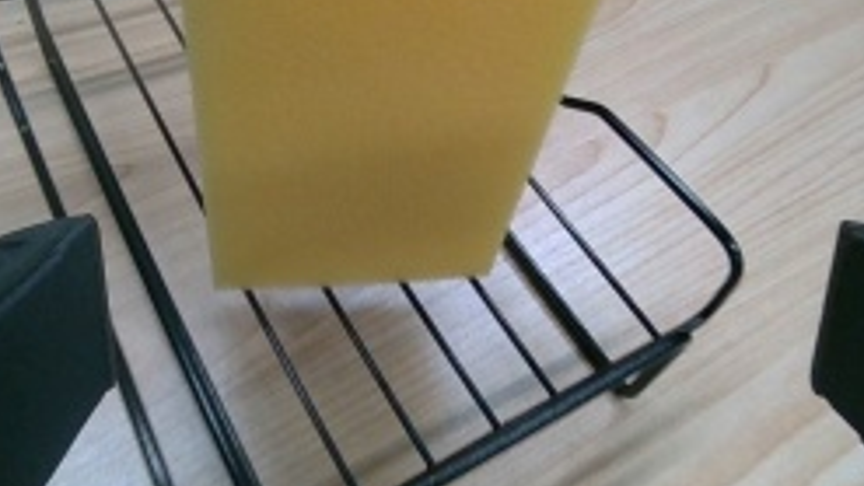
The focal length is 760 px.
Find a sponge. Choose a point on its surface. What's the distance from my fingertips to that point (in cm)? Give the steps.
Where the fingertips would meet: pixel (453, 253), depth ≈ 11.4 cm
Sponge: pixel (393, 29), depth ≈ 12.4 cm
Ahead = object depth − fingertip depth = 12.4 − 11.4 = 1.0 cm
Right of the fingertips ≈ -0.9 cm
Down from the fingertips ≈ -3.6 cm
Distance = √(ahead² + right² + down²) = √(1.0² + (-0.9)² + (-3.6)²) = 3.8 cm
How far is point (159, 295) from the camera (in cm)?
21.6
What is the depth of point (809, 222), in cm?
27.0
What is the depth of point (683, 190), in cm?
19.3
